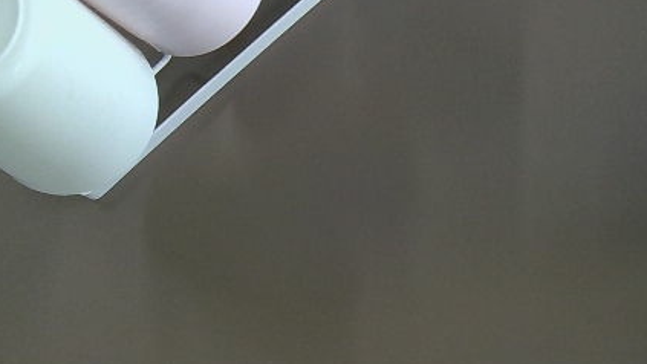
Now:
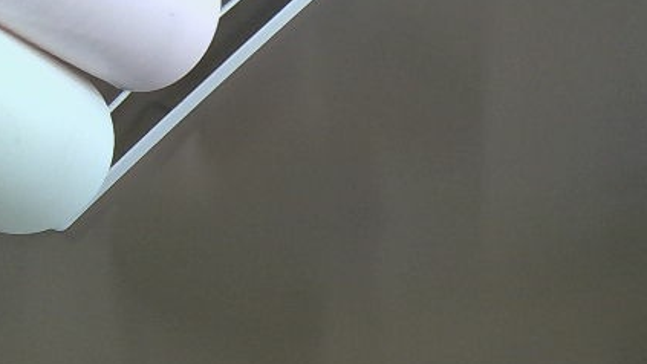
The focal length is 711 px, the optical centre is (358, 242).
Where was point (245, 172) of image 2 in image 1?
[280, 144]
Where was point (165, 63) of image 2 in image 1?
[213, 26]
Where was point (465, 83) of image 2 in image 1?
[503, 60]
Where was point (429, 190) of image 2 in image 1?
[464, 166]
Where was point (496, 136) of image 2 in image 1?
[533, 114]
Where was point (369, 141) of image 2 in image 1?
[405, 116]
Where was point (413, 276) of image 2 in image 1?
[447, 251]
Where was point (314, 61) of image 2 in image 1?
[352, 36]
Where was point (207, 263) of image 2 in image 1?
[240, 234]
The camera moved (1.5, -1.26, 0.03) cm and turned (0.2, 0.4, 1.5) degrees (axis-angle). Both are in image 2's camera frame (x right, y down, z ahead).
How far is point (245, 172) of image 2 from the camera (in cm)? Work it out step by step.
In image 1: (280, 144)
Lens distortion: small
With the camera's turn undone = (280, 144) rotated by (-0.2, -0.4, -1.5) degrees = (273, 149)
Parallax in x = 273 − 245 = 28 px
Pixels from centre = 273 − 358 = -85 px
Depth = (focal length × move right − pixels from centre × move ahead) / parallax = (711 × 1.5 − (-85) × 0.03) / 28 = (1066.5 − (-2.55)) / 28 = 1069.05 / 28 = 38.2 cm
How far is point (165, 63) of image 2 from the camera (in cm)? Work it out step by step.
In image 1: (213, 26)
Lens distortion: small
With the camera's turn undone = (213, 26) rotated by (-0.2, -0.4, -1.5) degrees = (202, 32)
Parallax in x = 202 − 165 = 37 px
Pixels from centre = 202 − 358 = -156 px
Depth = (focal length × move right − pixels from centre × move ahead) / parallax = (711 × 1.5 − (-156) × 0.03) / 37 = (1066.5 − (-4.68)) / 37 = 1071.18 / 37 = 29.0 cm
